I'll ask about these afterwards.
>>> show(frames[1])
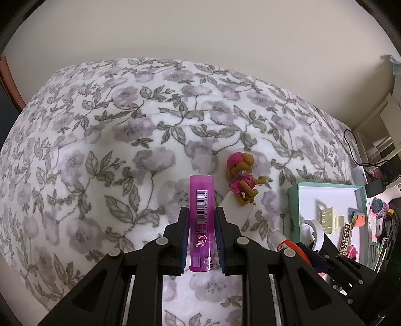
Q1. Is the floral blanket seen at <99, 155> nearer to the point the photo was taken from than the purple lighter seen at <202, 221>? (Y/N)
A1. N

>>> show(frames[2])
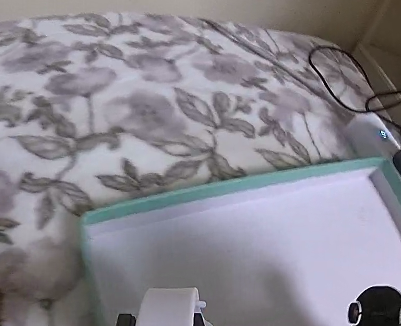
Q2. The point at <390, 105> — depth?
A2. I'd estimate 47 cm.

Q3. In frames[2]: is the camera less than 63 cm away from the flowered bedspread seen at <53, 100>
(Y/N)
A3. Y

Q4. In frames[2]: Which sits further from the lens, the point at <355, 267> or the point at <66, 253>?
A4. The point at <355, 267> lies farther out.

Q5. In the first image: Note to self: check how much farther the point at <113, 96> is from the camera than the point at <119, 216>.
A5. It's 10 cm farther away.

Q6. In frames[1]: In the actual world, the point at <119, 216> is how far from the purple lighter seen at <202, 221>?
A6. Roughly 14 cm.

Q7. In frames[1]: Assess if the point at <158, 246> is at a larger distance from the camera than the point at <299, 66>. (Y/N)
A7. N

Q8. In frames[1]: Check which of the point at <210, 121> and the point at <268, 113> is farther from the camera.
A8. The point at <268, 113> is further away.

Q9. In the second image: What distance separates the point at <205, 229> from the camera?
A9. 23 cm, roughly.

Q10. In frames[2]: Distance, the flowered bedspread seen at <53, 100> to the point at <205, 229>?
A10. It's about 18 cm.

